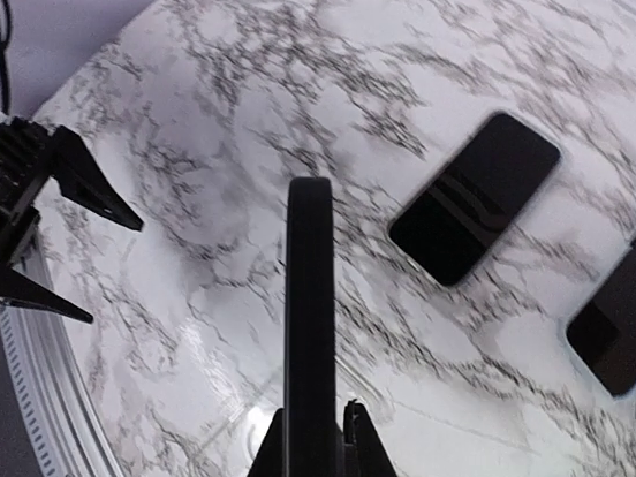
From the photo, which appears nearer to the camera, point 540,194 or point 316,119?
point 540,194

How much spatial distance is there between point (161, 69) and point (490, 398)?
0.51 meters

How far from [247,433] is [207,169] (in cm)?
24.4

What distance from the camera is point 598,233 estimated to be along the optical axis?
9.78 inches

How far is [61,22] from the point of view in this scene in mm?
503

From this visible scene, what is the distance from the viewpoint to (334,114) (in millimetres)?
353

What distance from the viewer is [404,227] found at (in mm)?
287

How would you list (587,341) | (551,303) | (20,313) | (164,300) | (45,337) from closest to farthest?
(587,341) → (551,303) → (164,300) → (45,337) → (20,313)

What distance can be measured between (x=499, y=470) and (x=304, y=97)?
35.8 centimetres

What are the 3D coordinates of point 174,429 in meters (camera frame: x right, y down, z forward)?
(-0.120, 0.161, 0.294)

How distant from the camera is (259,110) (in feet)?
1.26

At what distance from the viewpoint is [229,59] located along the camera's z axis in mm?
427

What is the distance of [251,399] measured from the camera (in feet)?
0.94

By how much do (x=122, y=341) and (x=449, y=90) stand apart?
381mm

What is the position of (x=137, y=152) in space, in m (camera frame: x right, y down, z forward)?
(-0.208, -0.098, 0.419)

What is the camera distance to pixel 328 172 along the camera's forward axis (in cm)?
33.4

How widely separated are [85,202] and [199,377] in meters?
0.16

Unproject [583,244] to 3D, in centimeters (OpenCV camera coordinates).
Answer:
(19.7, 0.6, 25.0)

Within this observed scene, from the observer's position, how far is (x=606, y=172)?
0.26m

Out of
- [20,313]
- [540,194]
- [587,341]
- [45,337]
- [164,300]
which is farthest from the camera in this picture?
[20,313]

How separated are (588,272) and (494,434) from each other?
0.435 ft

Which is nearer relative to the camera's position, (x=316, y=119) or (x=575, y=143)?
(x=575, y=143)

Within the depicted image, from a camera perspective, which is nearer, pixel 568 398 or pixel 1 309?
pixel 568 398
